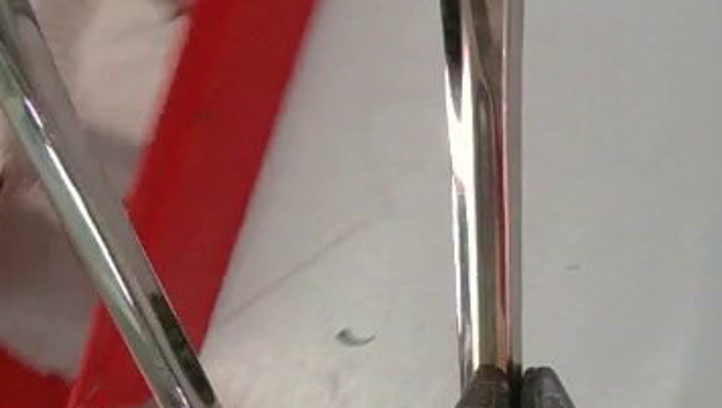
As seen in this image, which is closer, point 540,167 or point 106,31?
point 540,167

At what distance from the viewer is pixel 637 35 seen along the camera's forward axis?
25.5cm

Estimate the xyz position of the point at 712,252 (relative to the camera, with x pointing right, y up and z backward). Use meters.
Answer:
(0.107, -0.014, -0.253)

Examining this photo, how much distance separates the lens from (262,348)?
31.3 centimetres

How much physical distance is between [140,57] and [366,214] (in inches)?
3.32

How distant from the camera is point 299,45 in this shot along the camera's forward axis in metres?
0.288

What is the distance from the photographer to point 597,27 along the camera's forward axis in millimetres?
260

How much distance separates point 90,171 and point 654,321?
0.185 m

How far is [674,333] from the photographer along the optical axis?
0.260 meters

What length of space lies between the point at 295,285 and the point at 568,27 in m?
0.125

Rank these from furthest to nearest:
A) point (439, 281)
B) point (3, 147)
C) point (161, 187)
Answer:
point (3, 147) → point (439, 281) → point (161, 187)

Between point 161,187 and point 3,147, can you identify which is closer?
point 161,187

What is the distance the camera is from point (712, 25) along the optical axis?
0.811 ft

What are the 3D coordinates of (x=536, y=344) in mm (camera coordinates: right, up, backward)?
(57, -45, -276)

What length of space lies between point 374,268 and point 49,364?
0.115 meters

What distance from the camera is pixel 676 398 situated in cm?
26.1

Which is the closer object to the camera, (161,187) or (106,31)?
(161,187)

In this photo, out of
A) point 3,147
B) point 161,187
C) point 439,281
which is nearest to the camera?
point 161,187

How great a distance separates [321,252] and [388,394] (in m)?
0.053

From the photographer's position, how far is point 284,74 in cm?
29.0

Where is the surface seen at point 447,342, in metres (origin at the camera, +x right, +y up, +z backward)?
(0.029, -0.046, -0.287)

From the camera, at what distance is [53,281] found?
318mm

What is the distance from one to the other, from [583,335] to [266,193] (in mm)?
116
